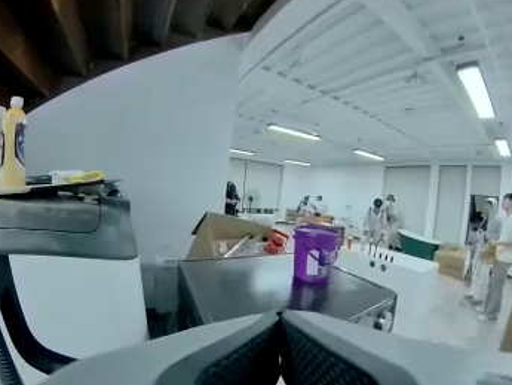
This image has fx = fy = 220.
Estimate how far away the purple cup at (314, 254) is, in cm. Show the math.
Actual size ≈ 14.6 cm
Edge pixels: (294, 254), (337, 254)
Size in pixels = 337 − 294 = 43 px
Distance from the camera = focal length × actual size / size in pixels = 220 × 14.6 / 43 = 74.7 cm
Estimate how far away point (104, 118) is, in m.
1.218
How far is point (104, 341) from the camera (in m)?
0.342
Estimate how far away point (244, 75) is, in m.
2.225
